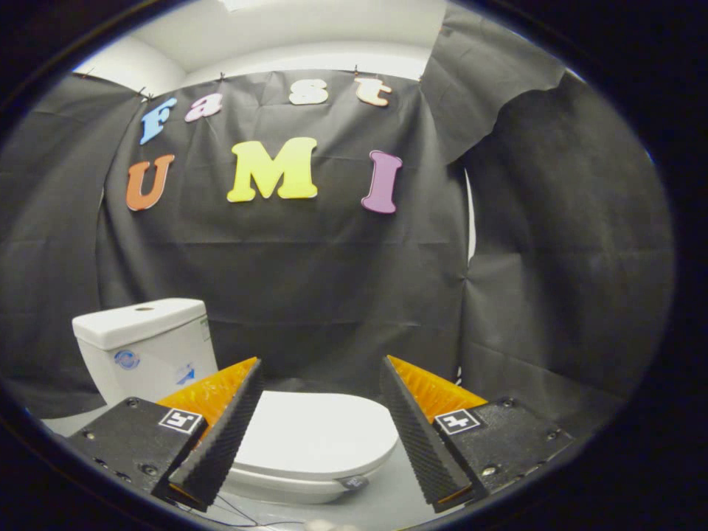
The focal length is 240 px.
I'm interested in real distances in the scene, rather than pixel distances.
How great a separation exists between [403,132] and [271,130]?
66.9 centimetres

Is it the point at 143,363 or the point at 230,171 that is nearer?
the point at 143,363

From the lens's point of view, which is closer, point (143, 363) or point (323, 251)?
point (143, 363)

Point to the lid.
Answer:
(313, 434)

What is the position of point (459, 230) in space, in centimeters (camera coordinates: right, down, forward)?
(46.8, -17.6, 96.9)

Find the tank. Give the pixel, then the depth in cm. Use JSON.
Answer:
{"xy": [142, 347], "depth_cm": 28.6}

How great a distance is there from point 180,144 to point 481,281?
5.630ft

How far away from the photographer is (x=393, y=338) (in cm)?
100.4

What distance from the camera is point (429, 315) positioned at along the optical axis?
99.8 centimetres

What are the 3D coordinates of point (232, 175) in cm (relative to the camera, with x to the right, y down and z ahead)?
(-54.9, -48.9, 92.4)

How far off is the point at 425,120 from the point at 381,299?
1.107m

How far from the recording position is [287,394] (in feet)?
1.915

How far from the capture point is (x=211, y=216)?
0.919m

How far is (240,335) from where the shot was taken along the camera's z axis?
96.6 cm

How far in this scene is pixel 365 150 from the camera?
1.000 m

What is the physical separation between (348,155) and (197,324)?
0.980m

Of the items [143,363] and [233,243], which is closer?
[143,363]

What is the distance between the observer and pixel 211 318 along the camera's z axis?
37.31 inches

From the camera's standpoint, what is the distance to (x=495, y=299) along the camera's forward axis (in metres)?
0.805

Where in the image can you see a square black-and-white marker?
(180, 420)
